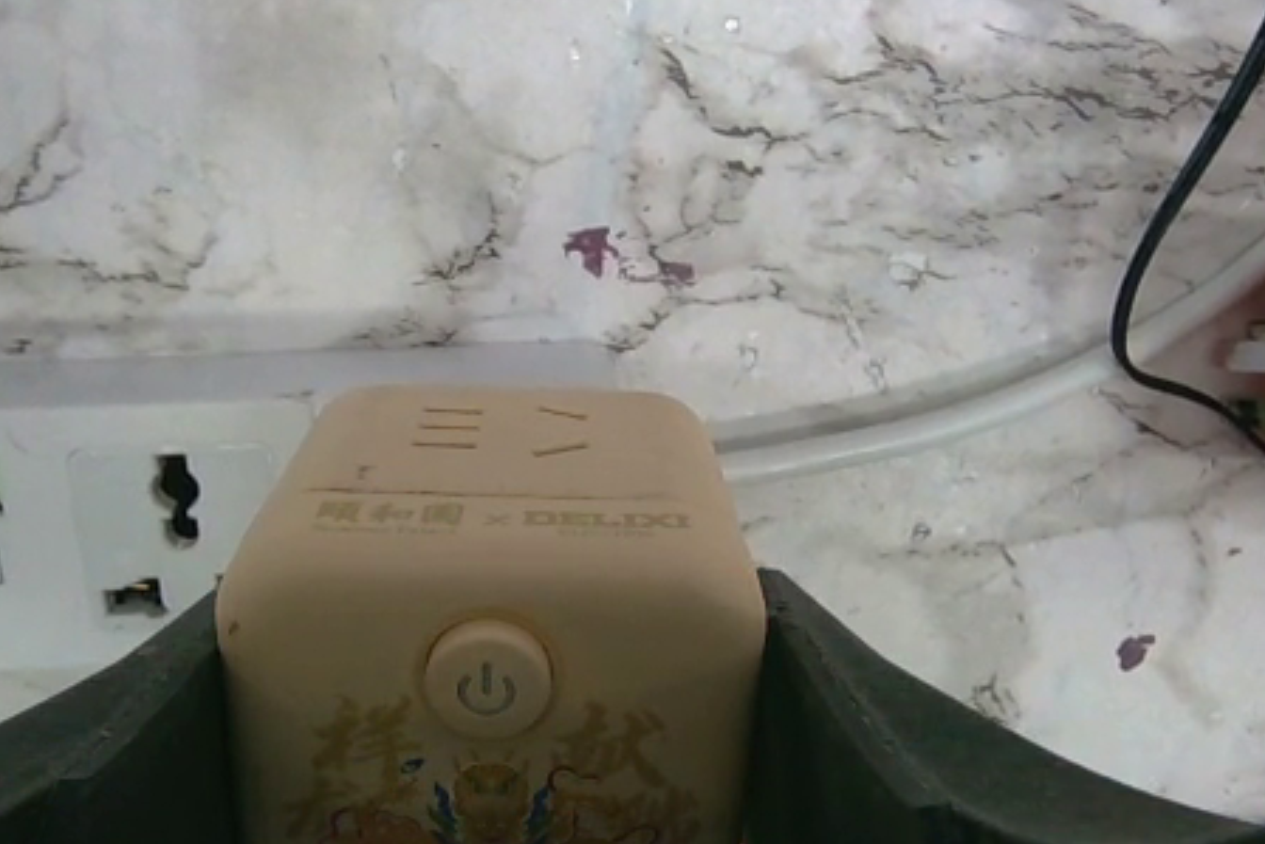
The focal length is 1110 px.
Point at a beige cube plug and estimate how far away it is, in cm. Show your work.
Position in the image: (489, 602)
Endpoints: (231, 678), (756, 687)
Size in the image = sqrt((756 - 231)^2 + (687 - 678)^2) = 525 px
Physical size ≈ 5.3 cm
Depth = focal length * physical size / size in the image = 1110 * 5.3 / 525 = 11.2 cm
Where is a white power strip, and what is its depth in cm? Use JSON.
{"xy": [7, 517], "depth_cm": 19.5}
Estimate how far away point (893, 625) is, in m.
0.24
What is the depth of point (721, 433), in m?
0.22
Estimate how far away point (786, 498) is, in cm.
22.9
